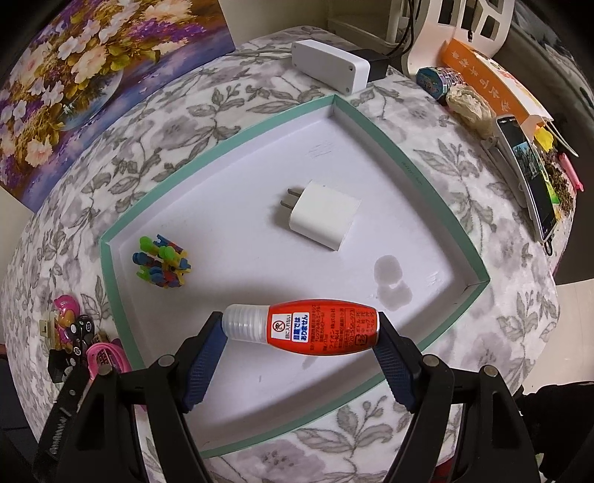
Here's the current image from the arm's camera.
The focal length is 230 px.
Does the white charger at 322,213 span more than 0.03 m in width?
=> Yes.
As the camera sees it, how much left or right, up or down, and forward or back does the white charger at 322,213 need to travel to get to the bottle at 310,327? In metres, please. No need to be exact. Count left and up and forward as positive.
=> [+0.01, -0.06, -0.06]
